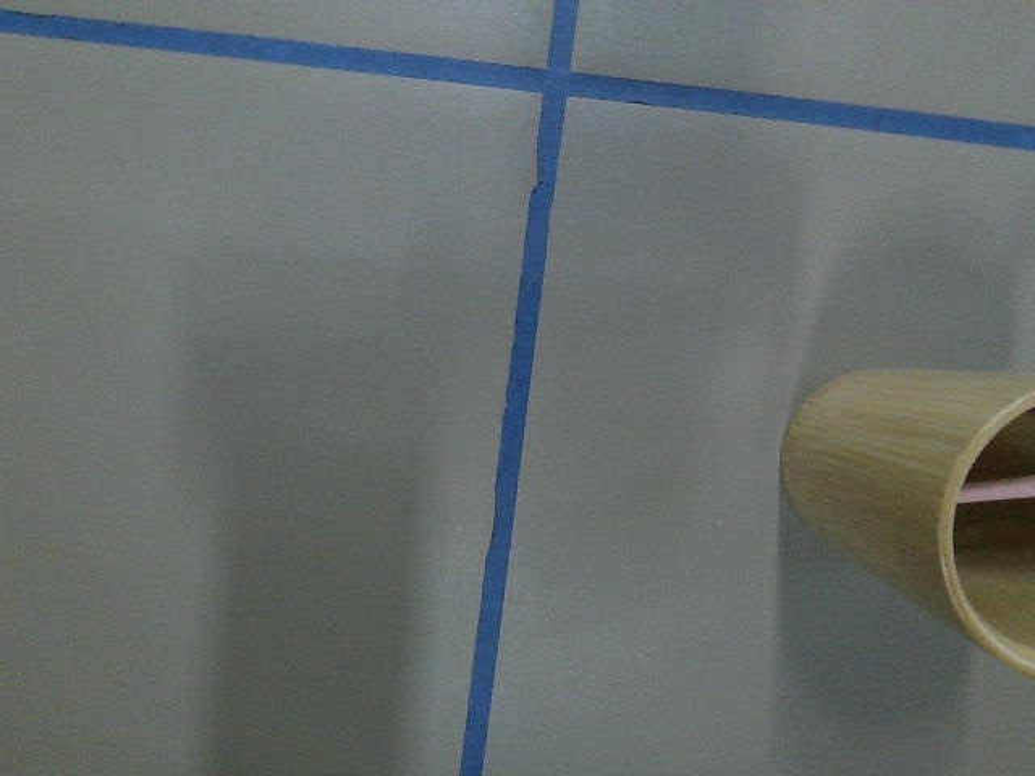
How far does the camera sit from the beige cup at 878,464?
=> 25.0 cm.
